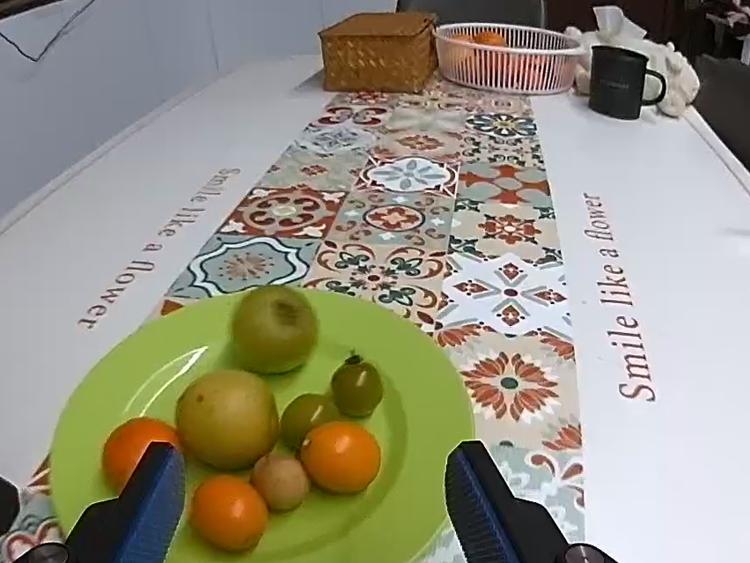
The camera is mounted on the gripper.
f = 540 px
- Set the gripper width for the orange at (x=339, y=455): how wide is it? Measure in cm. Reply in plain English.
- I'd say 3.6 centimeters.
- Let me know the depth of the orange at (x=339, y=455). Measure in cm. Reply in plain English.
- Maybe 23.1 centimeters.
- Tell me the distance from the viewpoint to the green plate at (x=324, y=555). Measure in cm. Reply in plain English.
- 21.4 centimeters or so.
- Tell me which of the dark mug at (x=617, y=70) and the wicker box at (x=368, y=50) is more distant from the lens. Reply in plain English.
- The wicker box is more distant.
